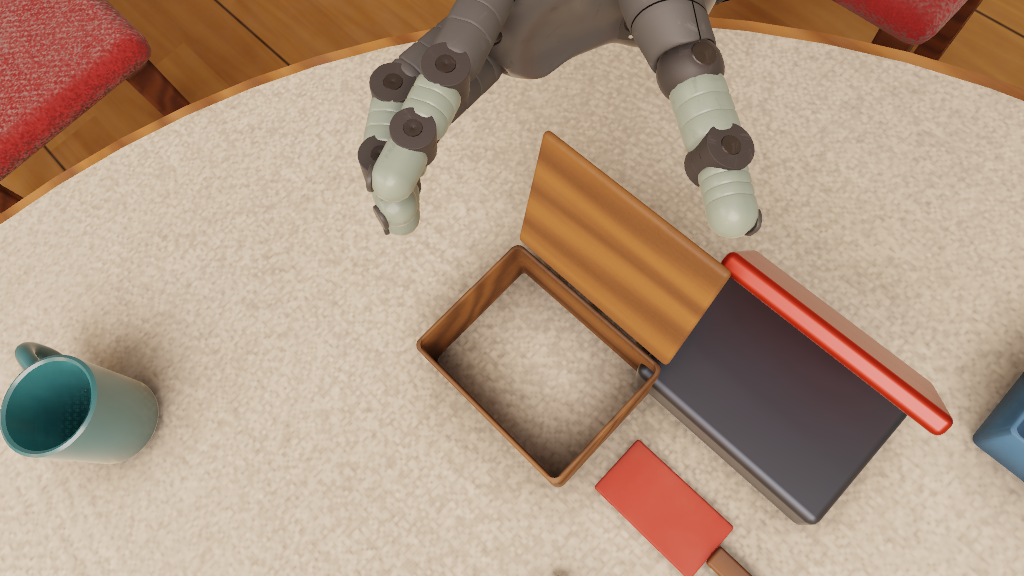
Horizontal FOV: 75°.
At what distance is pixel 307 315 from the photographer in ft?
1.68

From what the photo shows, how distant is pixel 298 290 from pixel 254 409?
94mm

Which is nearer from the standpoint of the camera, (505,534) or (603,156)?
(505,534)

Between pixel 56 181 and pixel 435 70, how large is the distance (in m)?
0.48

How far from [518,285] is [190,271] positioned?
0.26m

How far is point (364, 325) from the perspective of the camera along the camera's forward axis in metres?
0.50

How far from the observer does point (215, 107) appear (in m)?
0.59

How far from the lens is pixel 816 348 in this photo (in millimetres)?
430

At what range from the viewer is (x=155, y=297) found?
0.53 meters

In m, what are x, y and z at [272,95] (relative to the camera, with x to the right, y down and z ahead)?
(-0.208, -0.167, 0.584)

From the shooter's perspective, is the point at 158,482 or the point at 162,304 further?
the point at 162,304

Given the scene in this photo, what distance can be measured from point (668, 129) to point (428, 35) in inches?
11.00

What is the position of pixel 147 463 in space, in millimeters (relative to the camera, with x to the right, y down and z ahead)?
(-263, 127, 486)

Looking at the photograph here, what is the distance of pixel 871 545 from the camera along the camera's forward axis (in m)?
0.42

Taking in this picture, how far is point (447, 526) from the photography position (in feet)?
1.47

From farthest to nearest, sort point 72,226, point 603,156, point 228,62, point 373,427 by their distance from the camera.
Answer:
point 228,62 > point 72,226 > point 603,156 > point 373,427

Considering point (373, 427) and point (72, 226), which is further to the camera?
point (72, 226)

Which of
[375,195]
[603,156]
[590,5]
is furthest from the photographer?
[603,156]

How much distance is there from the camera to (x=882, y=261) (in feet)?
1.56

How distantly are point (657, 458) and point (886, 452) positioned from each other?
5.72 inches

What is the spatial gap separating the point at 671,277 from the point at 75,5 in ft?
3.29

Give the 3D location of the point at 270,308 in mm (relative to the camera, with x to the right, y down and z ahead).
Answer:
(-185, 16, 516)

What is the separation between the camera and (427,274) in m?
0.51
